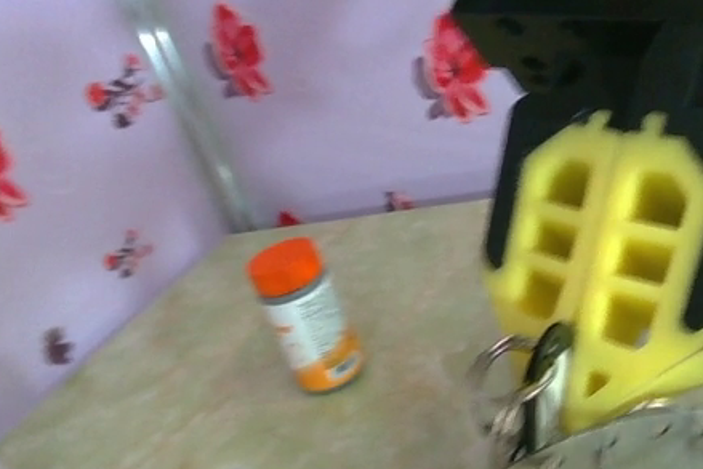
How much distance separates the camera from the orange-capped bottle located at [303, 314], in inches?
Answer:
17.3
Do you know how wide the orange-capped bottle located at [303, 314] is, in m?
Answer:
0.051
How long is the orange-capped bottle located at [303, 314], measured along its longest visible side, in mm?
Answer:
116
